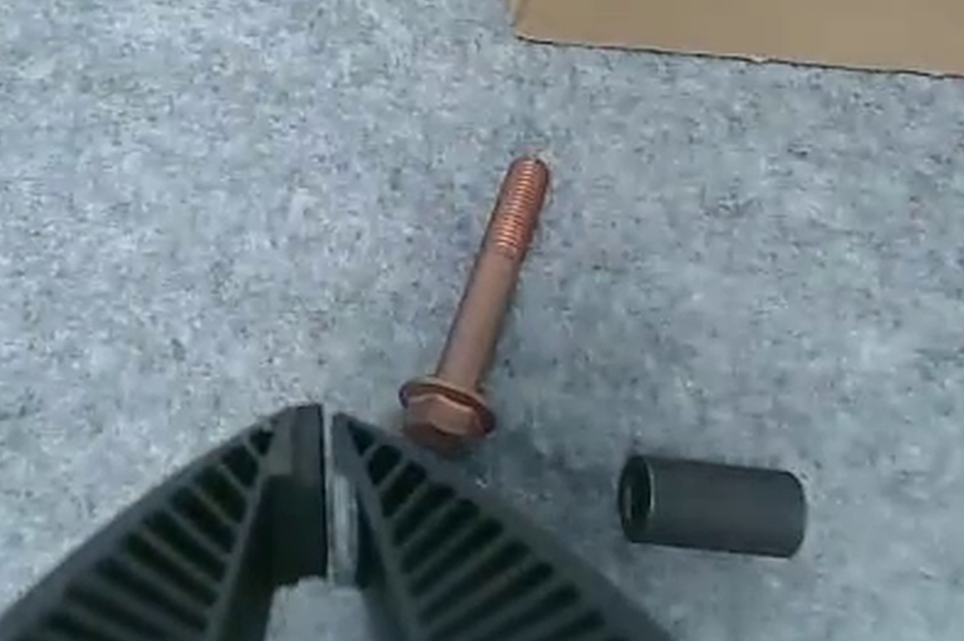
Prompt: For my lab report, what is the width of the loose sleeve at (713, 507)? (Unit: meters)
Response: 0.018 m

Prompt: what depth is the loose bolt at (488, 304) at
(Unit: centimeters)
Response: 23.9 cm

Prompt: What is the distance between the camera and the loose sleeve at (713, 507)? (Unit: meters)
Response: 0.222 m

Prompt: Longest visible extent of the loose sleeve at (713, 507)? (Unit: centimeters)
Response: 3.7 cm

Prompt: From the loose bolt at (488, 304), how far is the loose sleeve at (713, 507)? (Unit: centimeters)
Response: 6.2 cm

